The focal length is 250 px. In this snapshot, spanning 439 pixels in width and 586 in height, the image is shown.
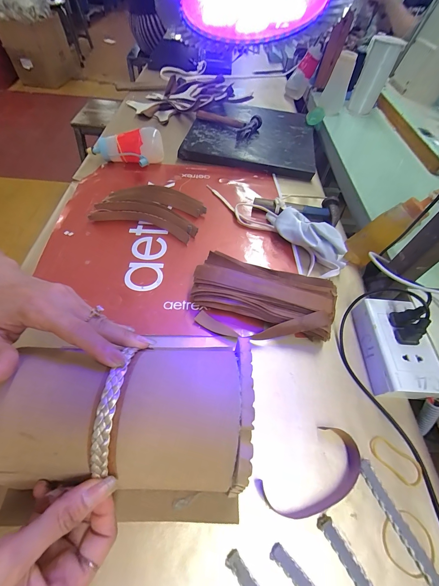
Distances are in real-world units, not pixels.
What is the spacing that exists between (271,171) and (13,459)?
0.61 meters

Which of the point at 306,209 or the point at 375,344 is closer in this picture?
the point at 375,344

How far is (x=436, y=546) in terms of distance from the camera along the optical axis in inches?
9.04

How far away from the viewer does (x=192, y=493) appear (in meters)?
0.23

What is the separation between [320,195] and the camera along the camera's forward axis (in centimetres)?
53.1

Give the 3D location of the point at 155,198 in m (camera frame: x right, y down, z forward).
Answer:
(-0.118, -0.175, 0.466)

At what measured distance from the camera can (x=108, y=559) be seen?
20.9 centimetres

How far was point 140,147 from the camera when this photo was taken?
0.52m

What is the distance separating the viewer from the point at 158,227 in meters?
0.43

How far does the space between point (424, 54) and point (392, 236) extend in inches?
30.00

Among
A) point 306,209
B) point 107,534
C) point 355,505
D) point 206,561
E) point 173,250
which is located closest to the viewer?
point 107,534

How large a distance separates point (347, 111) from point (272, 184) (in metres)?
0.45

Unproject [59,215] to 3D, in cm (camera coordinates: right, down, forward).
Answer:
(-27.5, -13.3, 43.1)

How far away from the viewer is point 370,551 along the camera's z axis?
0.23 metres

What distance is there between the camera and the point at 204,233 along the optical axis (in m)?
0.44

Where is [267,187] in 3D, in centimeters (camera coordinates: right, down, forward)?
(10.4, -22.8, 54.3)

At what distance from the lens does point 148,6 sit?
127.7 centimetres

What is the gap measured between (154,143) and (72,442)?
54.7 centimetres

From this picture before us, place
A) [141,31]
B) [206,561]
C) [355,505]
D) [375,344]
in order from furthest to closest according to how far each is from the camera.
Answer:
1. [141,31]
2. [375,344]
3. [355,505]
4. [206,561]

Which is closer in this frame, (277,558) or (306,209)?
(277,558)

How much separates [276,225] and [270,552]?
1.336 feet

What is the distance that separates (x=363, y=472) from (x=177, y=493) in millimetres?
188

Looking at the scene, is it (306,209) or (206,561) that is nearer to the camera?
(206,561)
